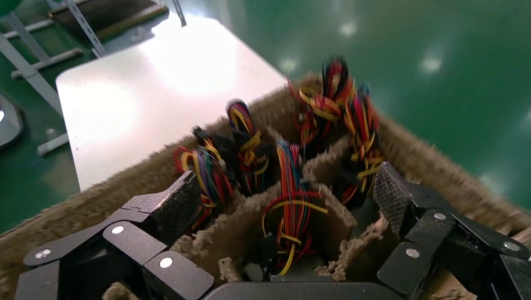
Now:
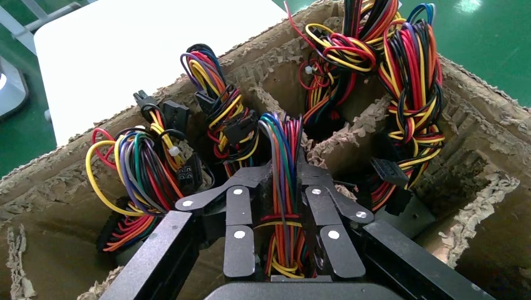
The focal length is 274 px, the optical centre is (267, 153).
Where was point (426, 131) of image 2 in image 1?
[372, 153]
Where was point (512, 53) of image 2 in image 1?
[462, 108]
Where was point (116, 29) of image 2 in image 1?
[131, 77]
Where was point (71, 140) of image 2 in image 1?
[151, 155]
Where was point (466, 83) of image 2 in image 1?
[391, 127]
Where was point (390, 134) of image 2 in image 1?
[351, 157]
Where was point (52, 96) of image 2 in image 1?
[72, 131]
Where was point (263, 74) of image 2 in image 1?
[272, 118]
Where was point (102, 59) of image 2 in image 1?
[119, 101]
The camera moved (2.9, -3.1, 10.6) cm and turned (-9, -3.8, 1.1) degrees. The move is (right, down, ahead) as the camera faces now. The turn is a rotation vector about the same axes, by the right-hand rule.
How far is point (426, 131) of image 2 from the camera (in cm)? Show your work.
Match in image 1: (372, 153)
Lens distortion: small
Corrected for the turn = (372, 153) rotated by (9, 3.8, -1.1) degrees = (395, 107)
Disparity in x = 395 − 426 = -31 px
Pixels from centre = 395 − 267 = 128 px
Depth = (focal length × move right − pixels from centre × move ahead) ÷ disparity = (274 × 2.9 − 128 × 10.6) ÷ (-31) = (794.6 − 1356.8) ÷ (-31) = -562.2 ÷ (-31) = 18.1 cm
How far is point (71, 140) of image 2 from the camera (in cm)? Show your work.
Match in image 1: (151, 155)
Lens distortion: small
Corrected for the turn = (151, 155) rotated by (9, 3.8, -1.1) degrees = (170, 114)
Disparity in x = 170 − 71 = 99 px
Pixels from centre = 170 − 267 = -97 px
Depth = (focal length × move right − pixels from centre × move ahead) ÷ disparity = (274 × 2.9 − (-97) × 10.6) ÷ 99 = (794.6 − (-1028.2)) ÷ 99 = 1822.8 ÷ 99 = 18.4 cm
